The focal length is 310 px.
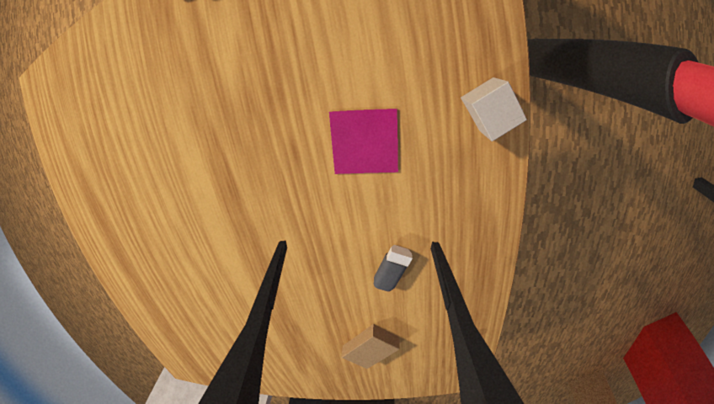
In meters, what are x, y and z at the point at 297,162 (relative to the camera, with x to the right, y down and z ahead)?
(-0.056, -0.038, 0.285)

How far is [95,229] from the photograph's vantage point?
1.165 ft

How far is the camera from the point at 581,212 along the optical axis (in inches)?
50.43

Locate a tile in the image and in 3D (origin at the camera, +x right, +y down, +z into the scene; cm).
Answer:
[364,140], at (0.7, -5.4, 26.9)

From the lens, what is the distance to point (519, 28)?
0.691 feet

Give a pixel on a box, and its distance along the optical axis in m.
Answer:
(370, 347), 0.373 m

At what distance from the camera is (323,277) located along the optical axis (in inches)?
13.75

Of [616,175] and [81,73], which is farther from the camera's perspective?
[616,175]

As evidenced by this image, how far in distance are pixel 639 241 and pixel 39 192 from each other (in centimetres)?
433.9

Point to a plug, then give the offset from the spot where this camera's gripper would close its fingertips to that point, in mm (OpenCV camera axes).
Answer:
(392, 268), offset (36, 48, 167)

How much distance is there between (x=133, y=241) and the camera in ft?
1.16

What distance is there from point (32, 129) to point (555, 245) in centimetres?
195.3

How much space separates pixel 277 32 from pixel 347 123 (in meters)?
0.10

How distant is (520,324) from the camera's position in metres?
1.67

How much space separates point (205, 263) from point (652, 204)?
2133 mm

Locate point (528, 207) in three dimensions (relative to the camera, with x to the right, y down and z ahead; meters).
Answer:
(0.811, 0.026, 1.293)

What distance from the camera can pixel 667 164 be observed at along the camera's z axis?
3.585ft

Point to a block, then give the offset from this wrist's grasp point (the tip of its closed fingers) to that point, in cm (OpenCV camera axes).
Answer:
(494, 108), offset (10.6, -9.4, 6.8)

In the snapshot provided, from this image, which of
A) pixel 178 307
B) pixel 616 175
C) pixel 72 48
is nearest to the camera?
pixel 72 48

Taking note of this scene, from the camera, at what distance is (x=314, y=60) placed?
240mm

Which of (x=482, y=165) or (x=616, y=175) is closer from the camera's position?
(x=482, y=165)
